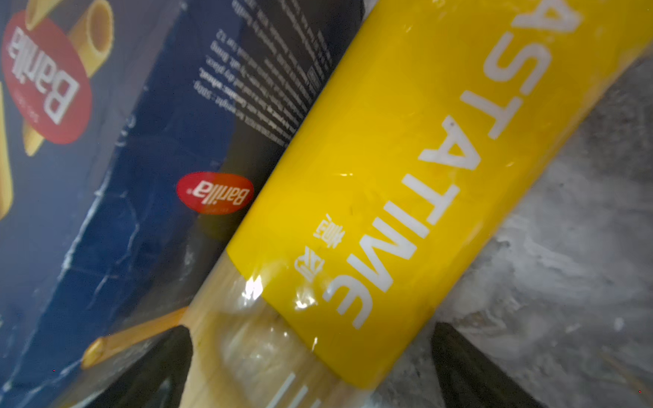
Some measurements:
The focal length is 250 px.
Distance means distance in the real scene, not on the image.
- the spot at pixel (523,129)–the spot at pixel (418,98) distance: 3.1 centimetres
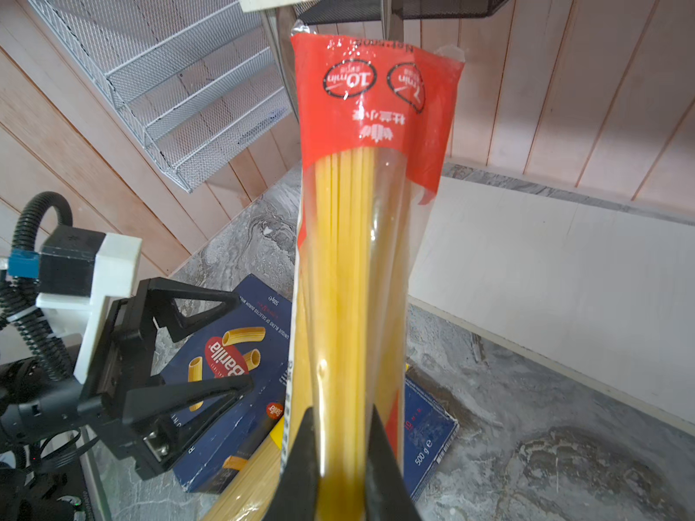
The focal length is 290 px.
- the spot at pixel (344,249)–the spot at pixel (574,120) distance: 51.7 centimetres
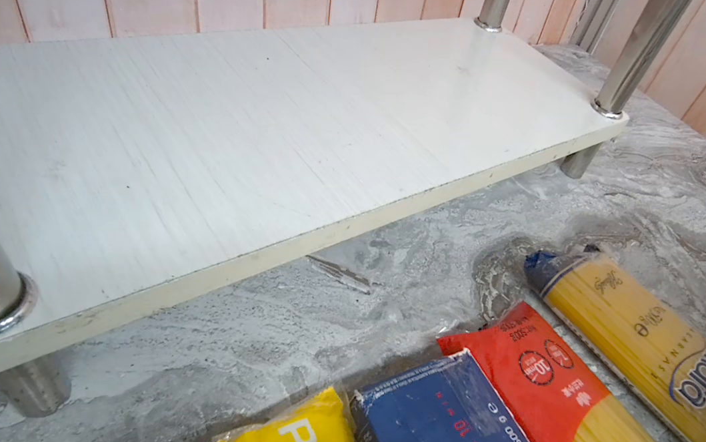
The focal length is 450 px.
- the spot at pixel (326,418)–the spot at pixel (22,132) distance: 19.7 centimetres
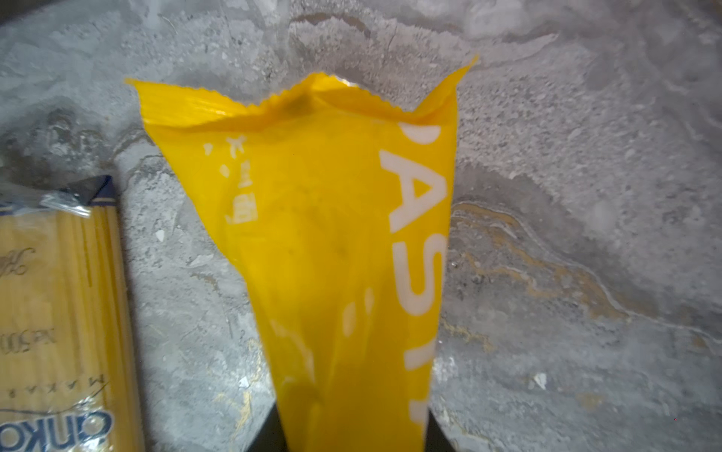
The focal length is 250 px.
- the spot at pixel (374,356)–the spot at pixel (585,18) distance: 15.7 centimetres
